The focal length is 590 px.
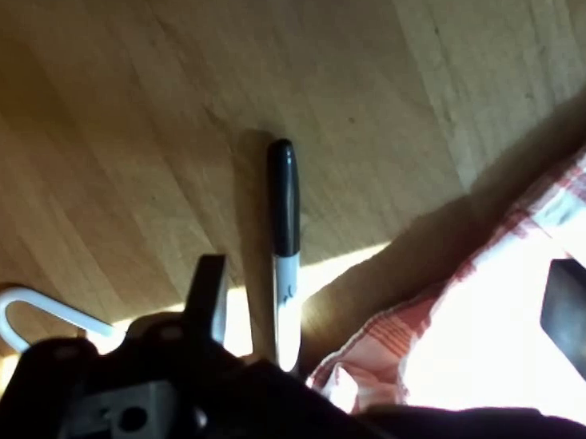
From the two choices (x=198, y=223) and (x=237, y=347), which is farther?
(x=237, y=347)

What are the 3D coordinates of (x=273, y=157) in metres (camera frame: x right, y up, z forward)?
(-0.008, 0.025, 0.234)

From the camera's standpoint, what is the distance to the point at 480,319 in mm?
230

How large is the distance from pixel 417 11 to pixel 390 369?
0.143 meters

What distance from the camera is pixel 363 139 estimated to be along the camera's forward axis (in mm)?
231

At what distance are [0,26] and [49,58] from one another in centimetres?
2.4

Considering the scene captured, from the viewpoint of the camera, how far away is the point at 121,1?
22.6 cm

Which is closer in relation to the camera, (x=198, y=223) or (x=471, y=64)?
(x=471, y=64)

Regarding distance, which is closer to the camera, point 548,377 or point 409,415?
point 409,415

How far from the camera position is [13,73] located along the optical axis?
0.250 m

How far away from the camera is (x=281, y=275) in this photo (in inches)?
10.08

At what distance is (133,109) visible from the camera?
0.807 feet

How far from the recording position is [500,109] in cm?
21.5

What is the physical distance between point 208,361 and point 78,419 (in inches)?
0.93

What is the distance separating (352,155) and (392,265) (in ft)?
0.173

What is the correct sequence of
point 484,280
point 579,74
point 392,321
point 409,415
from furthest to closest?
point 392,321
point 484,280
point 579,74
point 409,415

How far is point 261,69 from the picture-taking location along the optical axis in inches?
8.93

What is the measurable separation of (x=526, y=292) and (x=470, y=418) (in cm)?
14.4

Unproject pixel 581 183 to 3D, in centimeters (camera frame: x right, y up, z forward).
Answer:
(10.1, 1.3, 21.1)

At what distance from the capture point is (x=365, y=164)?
236mm

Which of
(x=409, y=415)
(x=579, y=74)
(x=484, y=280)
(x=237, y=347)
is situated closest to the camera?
(x=409, y=415)

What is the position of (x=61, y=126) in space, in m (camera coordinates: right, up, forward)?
(-0.103, 0.042, 0.257)

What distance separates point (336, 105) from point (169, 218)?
0.094 m
